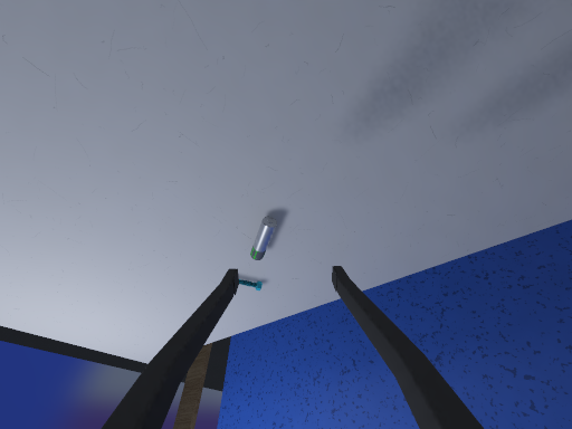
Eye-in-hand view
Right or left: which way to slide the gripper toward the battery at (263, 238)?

My answer: left.

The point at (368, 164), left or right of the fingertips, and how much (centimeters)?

Around 8.5 centimeters right.

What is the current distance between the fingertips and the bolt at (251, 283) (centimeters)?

It measures 19.3 centimeters.

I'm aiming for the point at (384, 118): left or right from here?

From what I can see, right.

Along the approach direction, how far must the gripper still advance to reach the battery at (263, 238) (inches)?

Roughly 3.6 inches ahead of the tips.

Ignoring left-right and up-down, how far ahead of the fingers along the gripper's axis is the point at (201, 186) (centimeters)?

About 8.2 centimeters, forward only.

